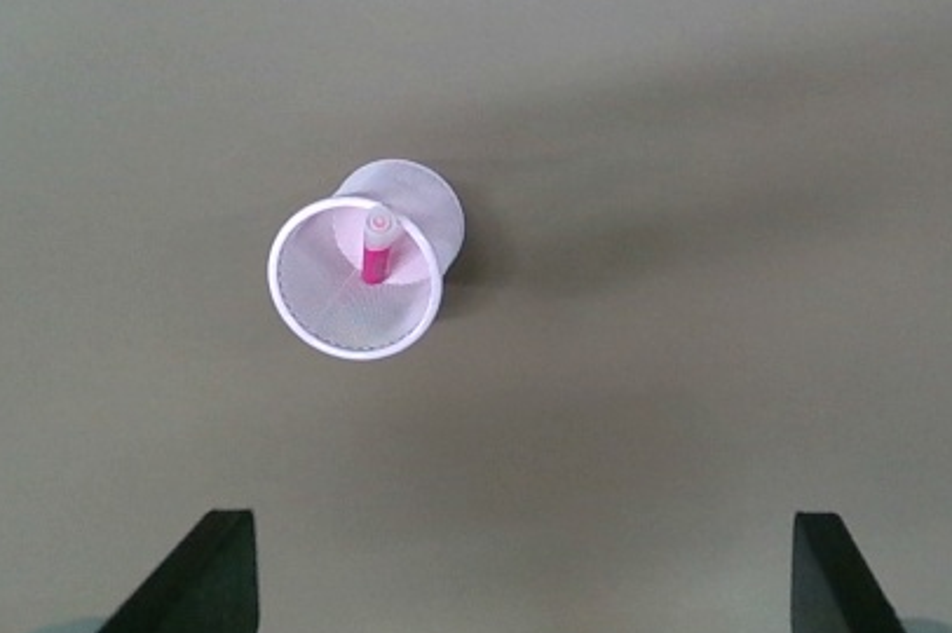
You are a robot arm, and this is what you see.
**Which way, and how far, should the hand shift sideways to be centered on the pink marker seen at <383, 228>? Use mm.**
Left: 91mm

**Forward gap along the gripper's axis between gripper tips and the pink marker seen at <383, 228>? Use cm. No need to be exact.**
29cm

